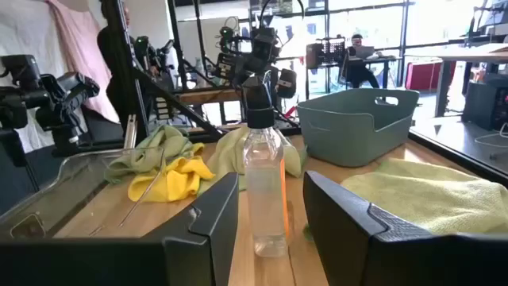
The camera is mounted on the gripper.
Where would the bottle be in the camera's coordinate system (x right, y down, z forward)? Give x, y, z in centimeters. 1.3, 4.9, 28.6
